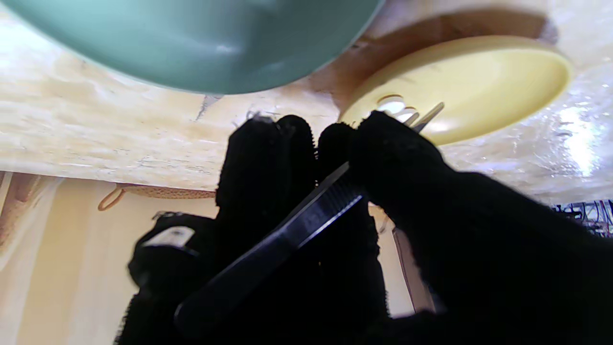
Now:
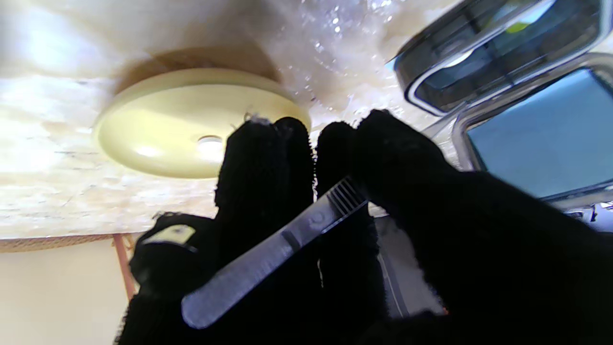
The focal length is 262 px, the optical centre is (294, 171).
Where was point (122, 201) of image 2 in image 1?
hidden
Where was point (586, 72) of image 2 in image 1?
out of view
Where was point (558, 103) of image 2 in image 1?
out of view
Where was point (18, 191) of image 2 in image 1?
[202, 144]
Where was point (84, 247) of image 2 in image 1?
[209, 201]
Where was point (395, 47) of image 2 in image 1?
out of view
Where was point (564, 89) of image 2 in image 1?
out of view
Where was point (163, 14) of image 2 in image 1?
out of view
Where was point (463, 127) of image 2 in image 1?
out of view
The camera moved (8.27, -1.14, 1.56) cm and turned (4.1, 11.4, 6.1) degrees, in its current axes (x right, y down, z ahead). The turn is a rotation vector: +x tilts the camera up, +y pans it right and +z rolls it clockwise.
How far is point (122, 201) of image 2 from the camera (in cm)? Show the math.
Match in image 1: hidden, so can't triangulate
Depth by eye: about 26.2 cm
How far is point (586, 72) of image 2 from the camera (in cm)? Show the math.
Match in image 1: out of view, so can't triangulate
Depth by eye: about 11.6 cm
